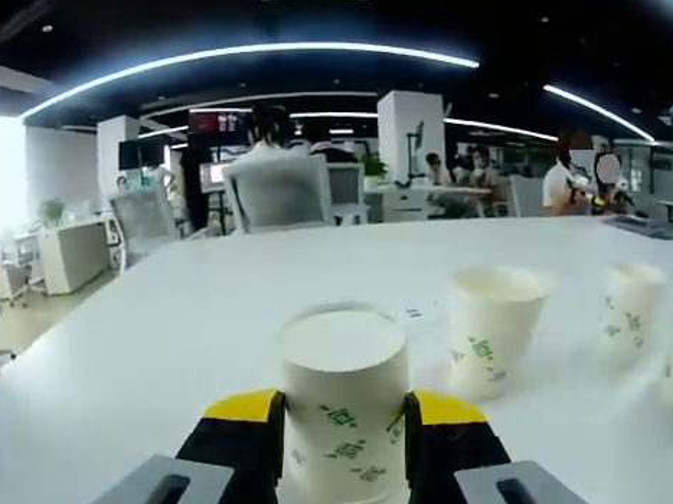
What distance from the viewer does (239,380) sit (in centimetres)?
22.2

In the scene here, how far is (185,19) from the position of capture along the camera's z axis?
2180 mm

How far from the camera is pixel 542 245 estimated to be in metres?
0.567

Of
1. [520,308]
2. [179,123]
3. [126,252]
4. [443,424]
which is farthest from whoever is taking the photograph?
[179,123]

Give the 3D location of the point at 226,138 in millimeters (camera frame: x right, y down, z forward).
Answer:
(-925, -944, 2323)

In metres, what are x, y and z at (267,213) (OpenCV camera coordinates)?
(-0.267, -0.146, 1.150)

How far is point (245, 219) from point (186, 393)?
3.355ft

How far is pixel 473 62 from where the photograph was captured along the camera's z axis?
319.6 cm

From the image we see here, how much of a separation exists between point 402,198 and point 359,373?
2467 mm

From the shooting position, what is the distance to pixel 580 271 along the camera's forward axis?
39.7 centimetres

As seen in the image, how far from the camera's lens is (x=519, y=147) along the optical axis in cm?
438.7

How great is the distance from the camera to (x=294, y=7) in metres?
2.311

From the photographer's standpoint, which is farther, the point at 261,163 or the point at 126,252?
the point at 126,252

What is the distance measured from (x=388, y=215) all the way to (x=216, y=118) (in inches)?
63.71

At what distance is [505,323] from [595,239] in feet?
2.452

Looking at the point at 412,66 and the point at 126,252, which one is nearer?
the point at 126,252

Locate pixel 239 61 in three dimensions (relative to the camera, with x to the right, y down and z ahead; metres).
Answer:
(-1.349, -2.600, 3.437)

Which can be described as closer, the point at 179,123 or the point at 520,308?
the point at 520,308

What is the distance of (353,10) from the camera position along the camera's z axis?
7.739 feet

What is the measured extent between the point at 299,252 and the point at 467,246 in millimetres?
345

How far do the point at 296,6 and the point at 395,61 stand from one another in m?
1.796

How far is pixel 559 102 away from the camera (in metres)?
3.642

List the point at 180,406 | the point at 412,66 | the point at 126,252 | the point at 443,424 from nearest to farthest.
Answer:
the point at 443,424
the point at 180,406
the point at 126,252
the point at 412,66
